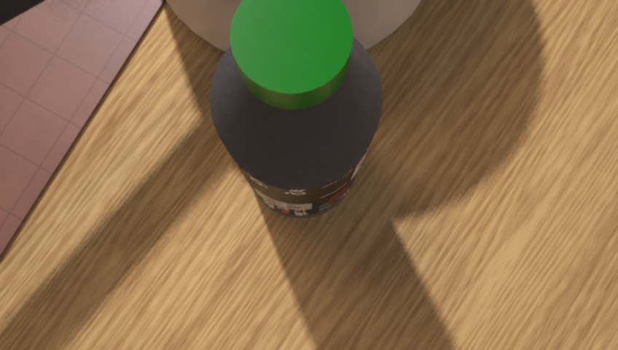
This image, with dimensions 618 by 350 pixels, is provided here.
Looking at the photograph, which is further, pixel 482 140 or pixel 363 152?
pixel 482 140

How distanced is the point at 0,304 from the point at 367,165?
19.6 cm

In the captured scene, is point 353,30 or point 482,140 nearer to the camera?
point 353,30

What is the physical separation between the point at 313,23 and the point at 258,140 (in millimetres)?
43

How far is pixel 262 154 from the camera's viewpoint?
17.2 centimetres

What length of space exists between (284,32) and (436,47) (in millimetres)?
186

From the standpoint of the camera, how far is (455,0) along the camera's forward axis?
310 millimetres

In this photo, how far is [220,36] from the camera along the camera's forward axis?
28.2 cm

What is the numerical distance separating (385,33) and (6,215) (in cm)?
21.4

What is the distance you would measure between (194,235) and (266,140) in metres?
0.135

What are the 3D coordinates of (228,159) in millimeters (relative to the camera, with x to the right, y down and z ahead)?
(-42, -8, 294)

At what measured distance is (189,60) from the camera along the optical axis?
30.4 cm

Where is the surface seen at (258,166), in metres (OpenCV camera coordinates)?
(-0.016, -0.003, 0.178)

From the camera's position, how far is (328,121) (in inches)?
6.34

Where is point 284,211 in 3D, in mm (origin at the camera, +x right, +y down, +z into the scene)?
(-12, 17, 269)

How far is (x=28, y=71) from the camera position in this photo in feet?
0.986

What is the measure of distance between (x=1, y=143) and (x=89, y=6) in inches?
3.37

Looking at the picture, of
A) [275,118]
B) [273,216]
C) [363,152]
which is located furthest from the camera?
[273,216]

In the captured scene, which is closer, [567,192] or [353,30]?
[353,30]

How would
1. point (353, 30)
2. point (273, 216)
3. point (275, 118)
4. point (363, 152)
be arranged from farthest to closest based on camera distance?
point (273, 216) → point (353, 30) → point (363, 152) → point (275, 118)

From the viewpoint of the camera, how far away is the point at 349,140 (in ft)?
0.568

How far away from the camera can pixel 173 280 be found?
283 mm

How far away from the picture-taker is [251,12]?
0.139 metres
